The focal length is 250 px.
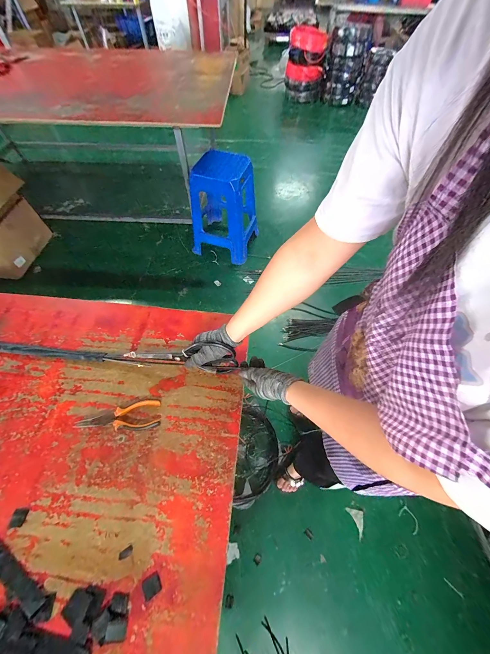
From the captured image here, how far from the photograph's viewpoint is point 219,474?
45.9 cm

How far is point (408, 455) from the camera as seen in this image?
9.44 inches

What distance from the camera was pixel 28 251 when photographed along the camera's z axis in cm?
168.6

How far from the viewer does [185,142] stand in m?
2.29

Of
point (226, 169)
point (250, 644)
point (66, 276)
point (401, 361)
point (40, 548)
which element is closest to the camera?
point (401, 361)

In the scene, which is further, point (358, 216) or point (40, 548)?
point (40, 548)

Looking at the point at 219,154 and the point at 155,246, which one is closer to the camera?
the point at 219,154

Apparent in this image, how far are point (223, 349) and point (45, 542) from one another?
0.43m

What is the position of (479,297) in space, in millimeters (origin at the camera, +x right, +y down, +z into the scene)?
(190, -24, 200)

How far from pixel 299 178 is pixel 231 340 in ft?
7.89

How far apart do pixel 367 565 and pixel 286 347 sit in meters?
0.98

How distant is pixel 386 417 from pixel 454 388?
0.342 feet

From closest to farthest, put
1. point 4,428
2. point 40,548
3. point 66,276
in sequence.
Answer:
point 40,548
point 4,428
point 66,276

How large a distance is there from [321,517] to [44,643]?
101.4cm

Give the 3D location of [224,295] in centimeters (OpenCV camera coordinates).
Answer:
(-13.6, -21.1, 164.6)

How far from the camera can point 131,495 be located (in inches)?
17.41

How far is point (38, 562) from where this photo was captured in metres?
0.40

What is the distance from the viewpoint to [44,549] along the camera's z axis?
403 millimetres

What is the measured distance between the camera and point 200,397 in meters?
0.53

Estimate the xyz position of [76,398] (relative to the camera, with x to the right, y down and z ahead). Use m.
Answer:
(-0.359, 0.153, 0.528)

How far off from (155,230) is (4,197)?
0.84 metres

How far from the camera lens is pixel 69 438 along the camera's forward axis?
1.607 feet

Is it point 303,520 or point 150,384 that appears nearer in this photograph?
point 150,384
